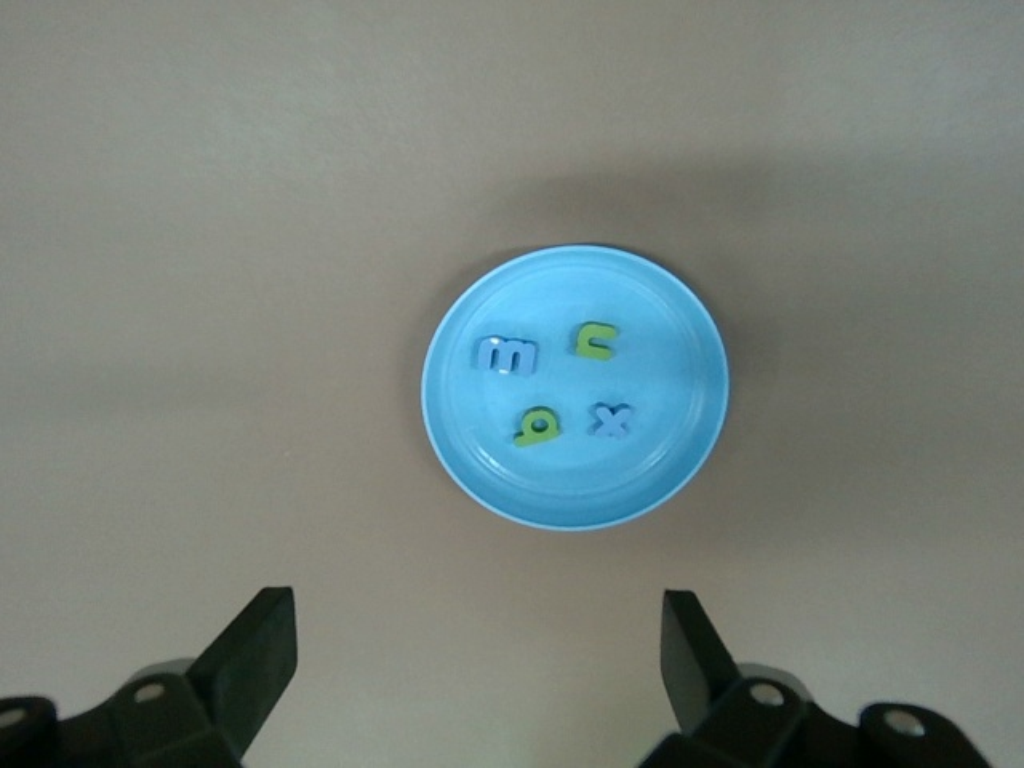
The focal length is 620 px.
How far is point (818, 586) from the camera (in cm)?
49.1
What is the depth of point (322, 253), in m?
0.399
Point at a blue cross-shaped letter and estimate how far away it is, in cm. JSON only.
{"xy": [613, 416], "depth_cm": 42.7}
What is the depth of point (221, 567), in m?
0.487
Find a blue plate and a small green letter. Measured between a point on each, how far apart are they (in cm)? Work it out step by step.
Blue plate: pixel (578, 372), depth ≈ 42.2 cm
Small green letter: pixel (538, 420), depth ≈ 43.3 cm
Offset in the image plane ≈ 4.3 cm
Depth offset = 43.3 − 42.2 = 1.1 cm
Total distance = √(offset in the image plane² + depth offset²) = √(4.3² + 1.1²) = 4.4 cm
